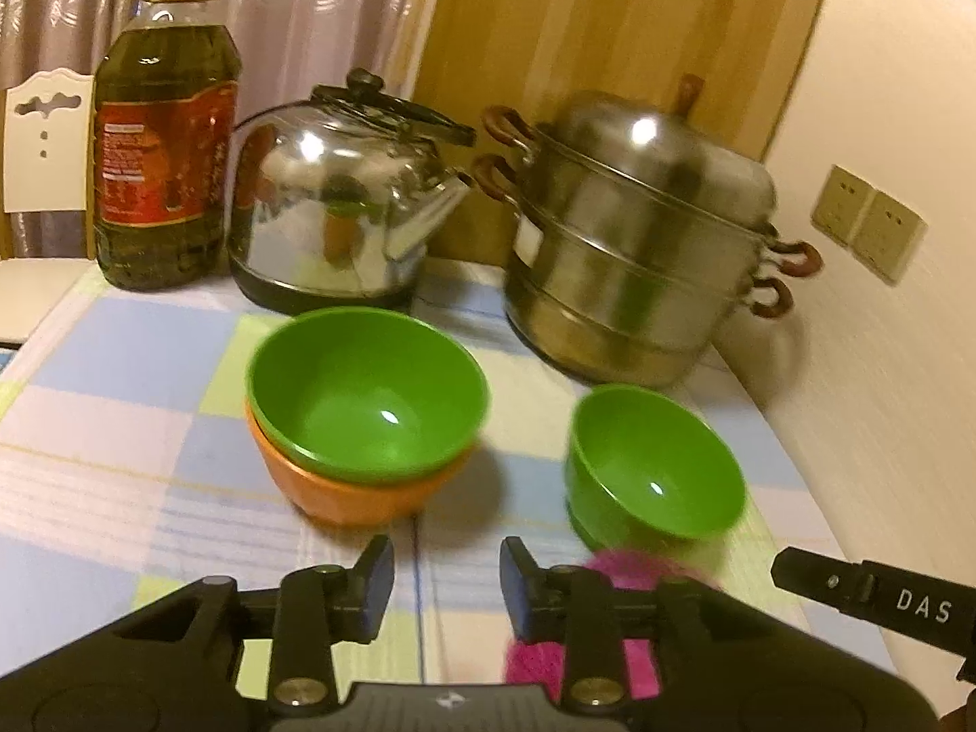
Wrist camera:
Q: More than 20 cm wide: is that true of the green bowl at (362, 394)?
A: No.
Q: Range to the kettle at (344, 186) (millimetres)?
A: 427 mm.
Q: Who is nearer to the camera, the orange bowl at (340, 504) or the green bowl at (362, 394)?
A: The orange bowl.
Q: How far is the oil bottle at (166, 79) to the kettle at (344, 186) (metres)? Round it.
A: 0.21 m.
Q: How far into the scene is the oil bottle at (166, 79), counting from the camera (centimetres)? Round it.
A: 32 cm.
